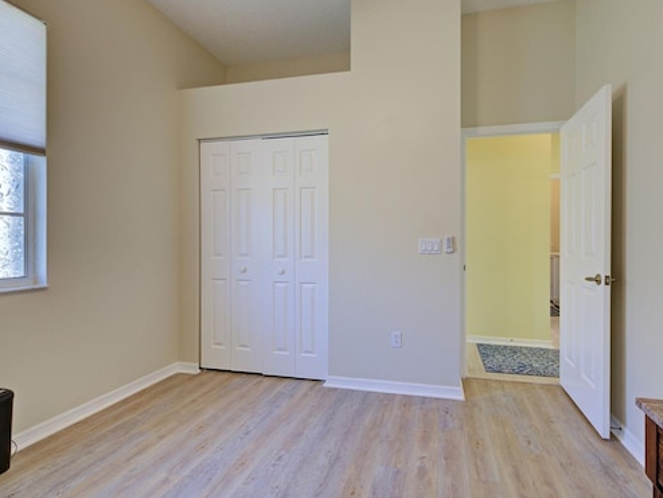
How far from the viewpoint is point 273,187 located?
3.10m

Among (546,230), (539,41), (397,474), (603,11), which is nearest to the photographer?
(397,474)

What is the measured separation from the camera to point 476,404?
2.52 metres

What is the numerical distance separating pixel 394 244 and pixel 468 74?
1.60 m

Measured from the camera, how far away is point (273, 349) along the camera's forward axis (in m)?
3.17

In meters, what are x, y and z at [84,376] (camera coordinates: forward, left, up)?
(2.50, 1.61, -0.83)

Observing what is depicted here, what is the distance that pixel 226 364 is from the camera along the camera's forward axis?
3289 mm

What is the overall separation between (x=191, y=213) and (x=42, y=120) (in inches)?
50.1

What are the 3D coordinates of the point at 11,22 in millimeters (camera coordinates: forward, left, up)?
(2030, 1718, 1229)

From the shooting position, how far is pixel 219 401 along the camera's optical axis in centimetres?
269

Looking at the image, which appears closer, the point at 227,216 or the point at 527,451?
the point at 527,451

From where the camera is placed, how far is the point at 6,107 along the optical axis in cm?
203

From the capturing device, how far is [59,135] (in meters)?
2.32

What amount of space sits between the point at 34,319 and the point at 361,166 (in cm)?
230

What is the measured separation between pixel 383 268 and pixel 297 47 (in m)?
2.45

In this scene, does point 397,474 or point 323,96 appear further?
point 323,96

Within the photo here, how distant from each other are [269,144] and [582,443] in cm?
301

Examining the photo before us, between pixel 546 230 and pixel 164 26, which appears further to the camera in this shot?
pixel 546 230

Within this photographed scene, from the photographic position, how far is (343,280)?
289 cm

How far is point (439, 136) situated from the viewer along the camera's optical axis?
263 centimetres

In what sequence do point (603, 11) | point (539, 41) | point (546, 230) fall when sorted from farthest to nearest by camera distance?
point (546, 230) > point (539, 41) > point (603, 11)

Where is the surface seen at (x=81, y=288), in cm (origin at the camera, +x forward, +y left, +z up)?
(248, 162, -25)

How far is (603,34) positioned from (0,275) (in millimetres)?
3952
